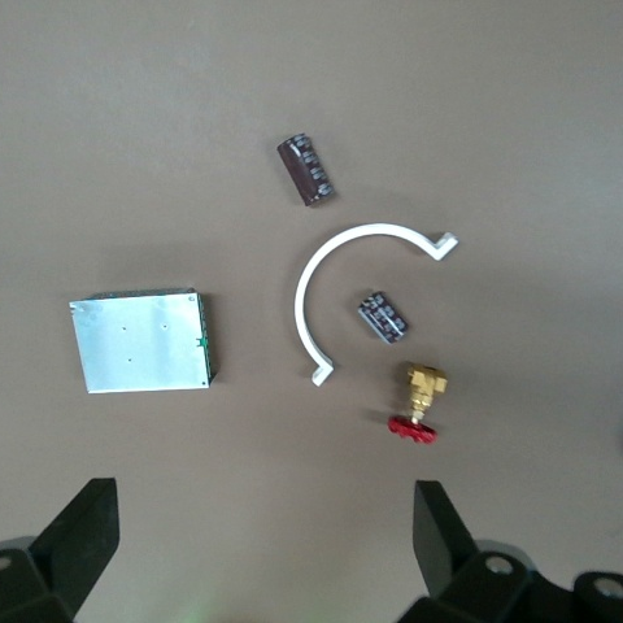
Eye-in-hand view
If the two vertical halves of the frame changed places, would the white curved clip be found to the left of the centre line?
Yes.
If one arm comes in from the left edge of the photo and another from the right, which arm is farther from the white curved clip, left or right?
Left.
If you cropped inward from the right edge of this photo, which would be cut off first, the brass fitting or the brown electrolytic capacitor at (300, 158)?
The brass fitting.
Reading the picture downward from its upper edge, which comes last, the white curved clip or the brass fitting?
The brass fitting.
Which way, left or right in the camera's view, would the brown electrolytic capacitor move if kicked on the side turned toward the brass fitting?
Left.
